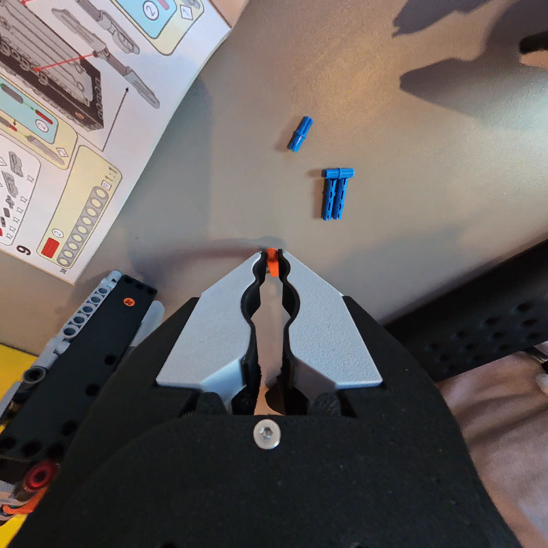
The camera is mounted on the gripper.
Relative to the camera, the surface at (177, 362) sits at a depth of 70 mm.
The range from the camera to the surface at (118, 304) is 147 mm.
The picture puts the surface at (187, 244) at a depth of 151 mm.
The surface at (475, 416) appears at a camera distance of 234 mm.
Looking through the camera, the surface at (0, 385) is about 184 mm away.
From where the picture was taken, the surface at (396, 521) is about 39 mm away.
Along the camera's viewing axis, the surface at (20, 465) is 85 mm out.
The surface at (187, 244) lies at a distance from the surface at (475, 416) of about 320 mm.
